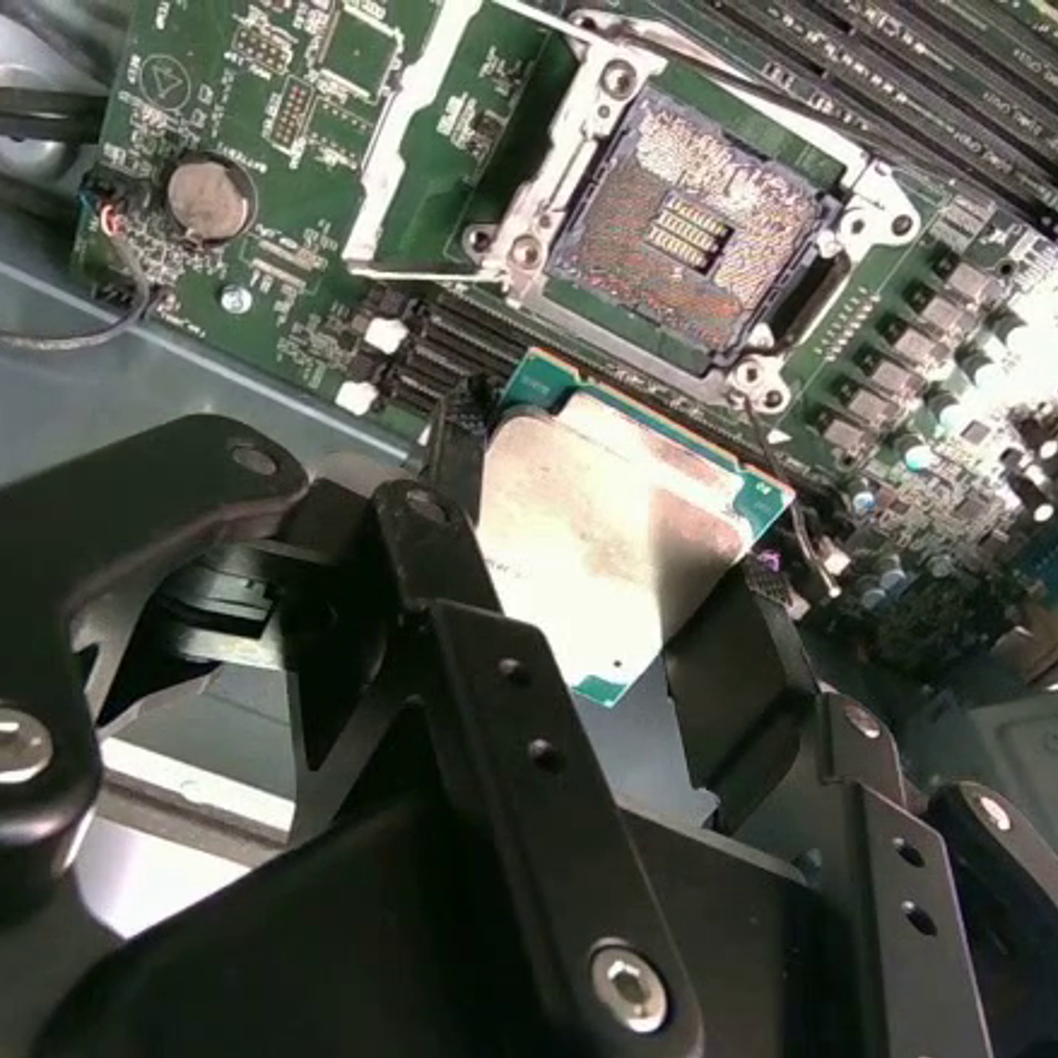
Q1. If this photo were mirrored side-to-side, on which side of centre would the green motherboard at <914, 251> be: right or left?
A1. left

Q2. Is the chip at <690, 230> most distant from the right or left edge of the photo?
A2. left

Q3. Which side should I shove the chip at <690, 230> from, left or right, so it slides out of the frame across the more distant side edge?
A3. right

